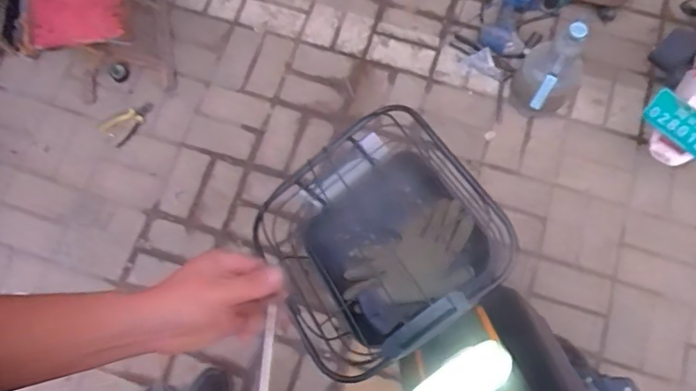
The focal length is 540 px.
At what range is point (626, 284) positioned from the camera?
1.33 meters

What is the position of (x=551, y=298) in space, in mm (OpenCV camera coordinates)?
(505, 257, 1343)

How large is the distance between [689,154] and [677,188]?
0.620 feet

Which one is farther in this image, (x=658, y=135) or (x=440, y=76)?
(x=440, y=76)

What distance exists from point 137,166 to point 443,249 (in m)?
0.97

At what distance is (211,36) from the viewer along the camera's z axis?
1549 mm

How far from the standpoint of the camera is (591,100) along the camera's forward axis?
148.0 centimetres

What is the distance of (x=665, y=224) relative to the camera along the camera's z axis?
1.37m

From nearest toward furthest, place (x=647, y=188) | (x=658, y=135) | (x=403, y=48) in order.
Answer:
1. (x=658, y=135)
2. (x=647, y=188)
3. (x=403, y=48)

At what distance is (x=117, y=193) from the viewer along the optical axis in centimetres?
144.2

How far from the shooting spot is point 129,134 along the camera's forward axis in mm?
1462

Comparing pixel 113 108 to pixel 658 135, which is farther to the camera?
pixel 113 108

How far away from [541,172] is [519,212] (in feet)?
0.40

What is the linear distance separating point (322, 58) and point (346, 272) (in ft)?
2.75

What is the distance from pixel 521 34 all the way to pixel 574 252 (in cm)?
62.4

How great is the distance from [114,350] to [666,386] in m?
1.31

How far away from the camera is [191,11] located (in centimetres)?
157.8

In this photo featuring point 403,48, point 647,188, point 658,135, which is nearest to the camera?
point 658,135

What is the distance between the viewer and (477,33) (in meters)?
1.52

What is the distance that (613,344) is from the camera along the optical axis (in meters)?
1.29

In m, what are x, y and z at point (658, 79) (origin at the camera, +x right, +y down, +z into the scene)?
(0.837, -0.312, 1.461)

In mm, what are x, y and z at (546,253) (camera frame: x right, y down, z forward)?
(505, 147, 1377)
